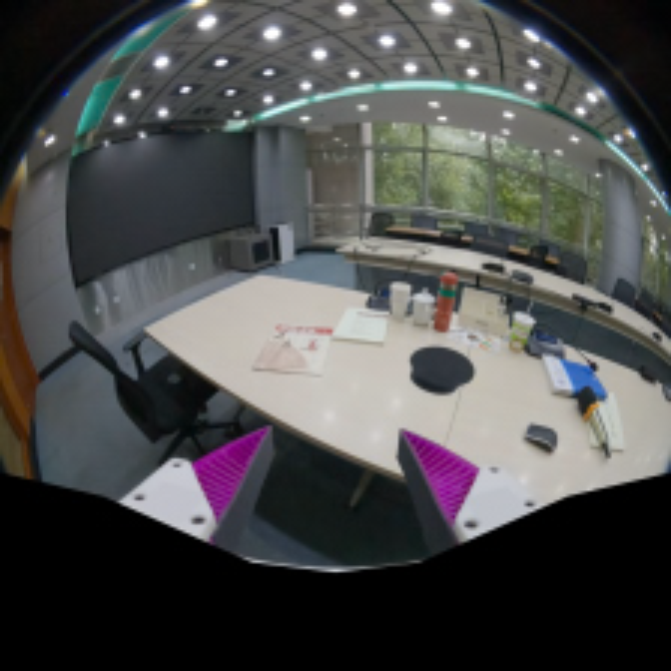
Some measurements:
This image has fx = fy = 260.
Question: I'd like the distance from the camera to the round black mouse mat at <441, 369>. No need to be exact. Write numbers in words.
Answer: seventy-four centimetres

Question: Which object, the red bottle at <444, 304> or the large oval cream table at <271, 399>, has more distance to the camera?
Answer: the red bottle

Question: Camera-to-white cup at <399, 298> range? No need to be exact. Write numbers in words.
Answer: ninety-eight centimetres

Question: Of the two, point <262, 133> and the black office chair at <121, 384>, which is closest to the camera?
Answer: the black office chair at <121, 384>

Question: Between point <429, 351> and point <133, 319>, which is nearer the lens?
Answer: point <429, 351>

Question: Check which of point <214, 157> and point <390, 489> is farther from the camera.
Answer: point <214, 157>

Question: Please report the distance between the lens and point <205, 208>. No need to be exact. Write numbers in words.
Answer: three hundred seventy-six centimetres

